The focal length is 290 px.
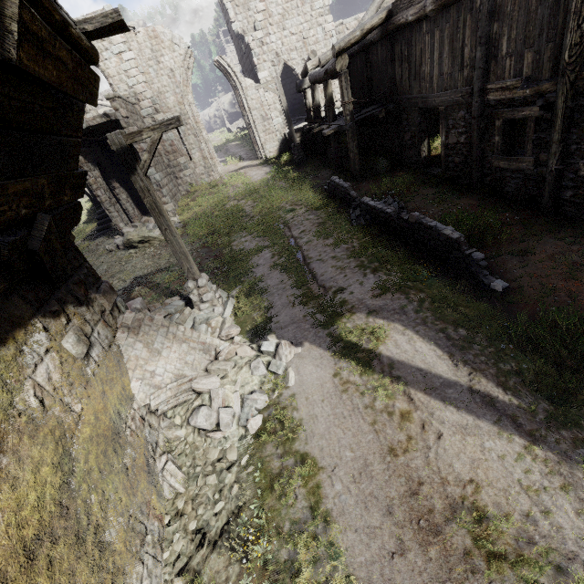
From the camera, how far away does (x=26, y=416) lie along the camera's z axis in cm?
297

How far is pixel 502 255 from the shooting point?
6711mm

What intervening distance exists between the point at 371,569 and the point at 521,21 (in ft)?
35.1

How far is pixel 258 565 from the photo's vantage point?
3580 millimetres

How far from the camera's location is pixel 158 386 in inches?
213

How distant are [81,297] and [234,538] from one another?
4.34 meters

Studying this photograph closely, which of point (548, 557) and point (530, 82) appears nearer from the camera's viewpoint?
point (548, 557)

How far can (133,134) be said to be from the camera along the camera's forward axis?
603cm

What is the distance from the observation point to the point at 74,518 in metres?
2.98

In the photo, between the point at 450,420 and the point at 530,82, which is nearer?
the point at 450,420

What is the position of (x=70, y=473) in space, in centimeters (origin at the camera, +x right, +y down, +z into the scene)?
(-241, 197, 318)

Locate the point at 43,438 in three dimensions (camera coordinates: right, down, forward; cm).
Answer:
(-260, 153, 305)

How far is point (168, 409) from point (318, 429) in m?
2.87

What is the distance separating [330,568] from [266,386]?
2.75 meters

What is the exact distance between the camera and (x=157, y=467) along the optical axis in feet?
15.7

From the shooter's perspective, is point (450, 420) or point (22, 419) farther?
point (450, 420)

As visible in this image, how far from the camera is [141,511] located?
3984 mm

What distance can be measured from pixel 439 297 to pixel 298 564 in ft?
16.8

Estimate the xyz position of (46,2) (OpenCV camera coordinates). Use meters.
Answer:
(-2.33, -2.75, 2.78)

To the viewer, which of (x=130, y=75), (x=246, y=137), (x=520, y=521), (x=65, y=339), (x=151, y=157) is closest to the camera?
(x=520, y=521)

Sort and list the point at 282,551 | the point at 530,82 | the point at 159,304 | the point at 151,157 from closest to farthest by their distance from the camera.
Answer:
the point at 282,551, the point at 151,157, the point at 530,82, the point at 159,304

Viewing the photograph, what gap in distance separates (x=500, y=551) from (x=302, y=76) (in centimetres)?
2029

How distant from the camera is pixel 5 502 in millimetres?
2459
